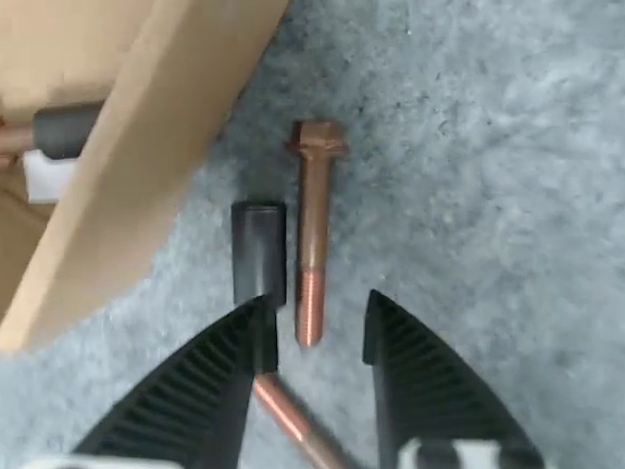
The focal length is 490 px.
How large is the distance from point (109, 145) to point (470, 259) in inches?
4.53

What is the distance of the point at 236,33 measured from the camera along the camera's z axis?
0.405ft

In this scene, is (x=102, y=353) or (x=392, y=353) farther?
(x=102, y=353)

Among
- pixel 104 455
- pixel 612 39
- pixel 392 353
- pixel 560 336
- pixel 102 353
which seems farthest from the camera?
pixel 102 353

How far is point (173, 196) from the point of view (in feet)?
0.516

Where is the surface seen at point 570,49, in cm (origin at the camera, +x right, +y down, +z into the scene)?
(7.6, -5.4, 14.5)

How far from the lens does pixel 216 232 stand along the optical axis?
172 millimetres

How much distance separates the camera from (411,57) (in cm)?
15.2

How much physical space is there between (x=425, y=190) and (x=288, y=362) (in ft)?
0.256

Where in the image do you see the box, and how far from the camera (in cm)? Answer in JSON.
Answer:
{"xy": [165, 127], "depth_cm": 11.7}

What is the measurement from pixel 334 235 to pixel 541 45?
0.280 ft

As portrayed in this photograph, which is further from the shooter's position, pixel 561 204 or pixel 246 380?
pixel 561 204

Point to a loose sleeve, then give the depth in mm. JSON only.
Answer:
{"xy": [259, 250], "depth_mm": 154}

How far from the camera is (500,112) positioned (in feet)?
0.497

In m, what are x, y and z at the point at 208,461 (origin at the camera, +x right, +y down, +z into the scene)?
(-0.017, 0.038, 0.083)

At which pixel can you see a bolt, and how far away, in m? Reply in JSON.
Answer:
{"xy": [310, 233], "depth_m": 0.157}

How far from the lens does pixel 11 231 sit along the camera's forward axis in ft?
0.524

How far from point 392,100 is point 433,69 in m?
0.015

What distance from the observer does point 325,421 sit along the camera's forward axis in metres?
0.181

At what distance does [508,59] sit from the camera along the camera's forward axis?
148 mm
